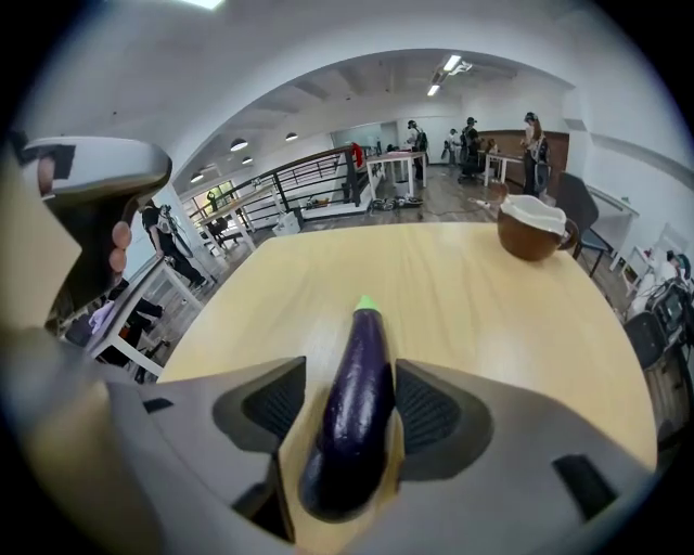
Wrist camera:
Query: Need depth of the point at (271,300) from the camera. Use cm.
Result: About 21.8 cm from the camera.
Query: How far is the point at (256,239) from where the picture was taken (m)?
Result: Its depth is about 2.861 m.
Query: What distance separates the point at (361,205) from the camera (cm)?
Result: Its depth is about 253.0 cm.
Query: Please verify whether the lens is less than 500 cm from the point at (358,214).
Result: Yep
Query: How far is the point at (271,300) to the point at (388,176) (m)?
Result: I'd say 5.715 m.
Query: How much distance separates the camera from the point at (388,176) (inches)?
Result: Estimated at 183.9 in.
